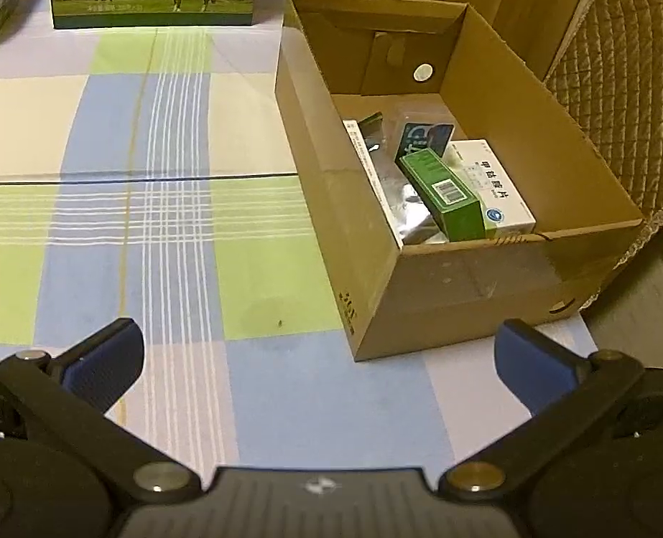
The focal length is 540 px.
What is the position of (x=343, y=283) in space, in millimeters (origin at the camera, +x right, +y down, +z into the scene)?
(9, 11, 411)

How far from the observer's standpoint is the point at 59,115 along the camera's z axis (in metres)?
0.51

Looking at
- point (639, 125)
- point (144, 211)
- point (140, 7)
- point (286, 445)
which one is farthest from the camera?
point (639, 125)

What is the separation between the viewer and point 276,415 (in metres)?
0.37

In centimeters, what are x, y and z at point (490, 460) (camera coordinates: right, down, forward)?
(2.2, 2.7, 6.9)

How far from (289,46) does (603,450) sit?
1.607 ft

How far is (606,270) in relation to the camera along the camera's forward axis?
0.40m

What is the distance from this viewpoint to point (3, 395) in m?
0.08

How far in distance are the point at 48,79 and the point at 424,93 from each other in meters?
0.45

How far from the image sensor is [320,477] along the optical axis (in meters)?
0.07

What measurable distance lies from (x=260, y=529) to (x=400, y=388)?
0.36m

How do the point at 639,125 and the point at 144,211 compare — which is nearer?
the point at 144,211

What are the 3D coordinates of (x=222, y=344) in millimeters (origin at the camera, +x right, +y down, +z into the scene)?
(-80, 57, 397)

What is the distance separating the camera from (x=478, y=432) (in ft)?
1.28

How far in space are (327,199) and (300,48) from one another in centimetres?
13.8

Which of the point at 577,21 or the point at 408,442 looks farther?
the point at 577,21

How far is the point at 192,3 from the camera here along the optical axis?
0.62 m

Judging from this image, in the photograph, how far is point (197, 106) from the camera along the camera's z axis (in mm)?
551

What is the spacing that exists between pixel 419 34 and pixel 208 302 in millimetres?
368

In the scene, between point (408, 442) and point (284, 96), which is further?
point (284, 96)

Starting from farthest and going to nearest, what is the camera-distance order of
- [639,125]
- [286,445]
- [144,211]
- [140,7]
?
[639,125] > [140,7] > [144,211] > [286,445]

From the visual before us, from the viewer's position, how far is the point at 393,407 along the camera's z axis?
0.39 m

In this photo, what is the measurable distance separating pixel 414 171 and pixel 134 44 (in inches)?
16.30
